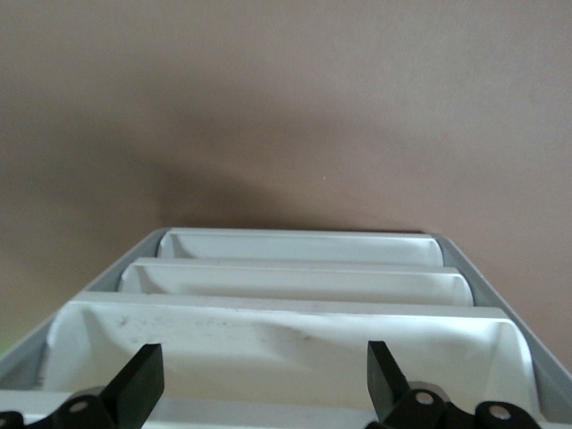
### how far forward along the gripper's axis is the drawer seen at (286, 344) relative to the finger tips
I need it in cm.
3.6 centimetres

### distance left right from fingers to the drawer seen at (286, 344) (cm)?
0.9 centimetres right

